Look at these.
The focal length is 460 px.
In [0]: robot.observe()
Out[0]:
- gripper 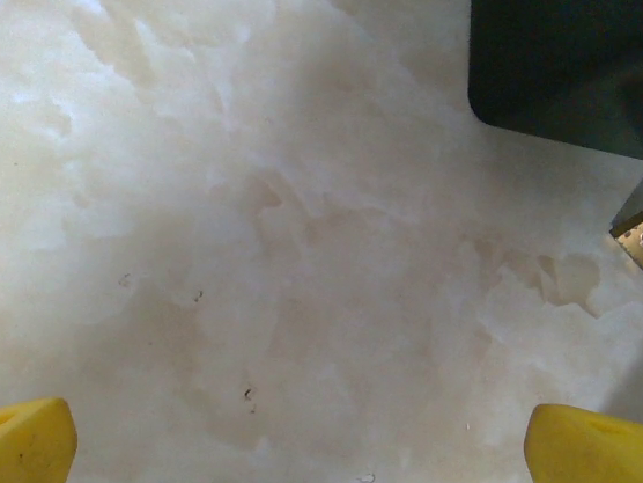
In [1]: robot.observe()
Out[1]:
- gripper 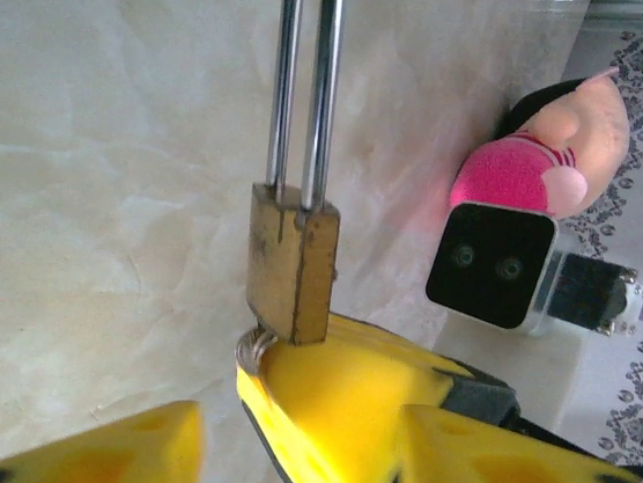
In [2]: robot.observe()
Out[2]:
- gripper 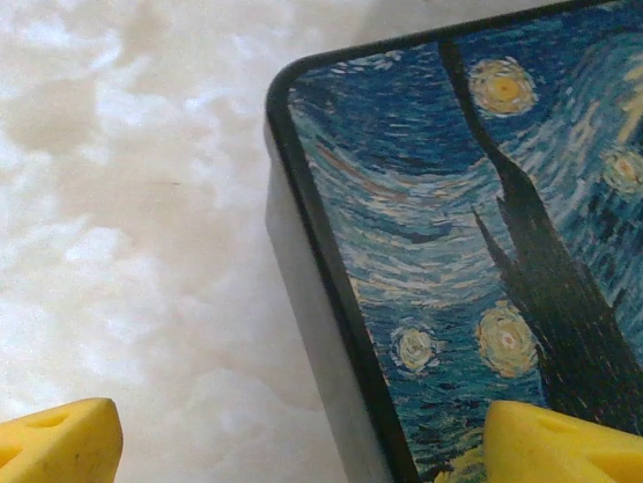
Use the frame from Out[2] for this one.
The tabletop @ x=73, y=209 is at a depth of 7 inches.
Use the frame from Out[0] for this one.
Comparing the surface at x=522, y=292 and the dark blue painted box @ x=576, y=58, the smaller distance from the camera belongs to the dark blue painted box @ x=576, y=58.
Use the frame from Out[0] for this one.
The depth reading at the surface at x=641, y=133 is 8 inches.
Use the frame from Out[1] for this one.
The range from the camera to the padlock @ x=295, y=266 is 3 inches.
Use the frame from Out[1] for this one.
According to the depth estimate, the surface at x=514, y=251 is 6 inches from the camera.
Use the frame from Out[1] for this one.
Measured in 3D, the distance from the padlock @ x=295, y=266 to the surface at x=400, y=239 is 9 inches.
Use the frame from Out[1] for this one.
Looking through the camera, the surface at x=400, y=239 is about 11 inches away.
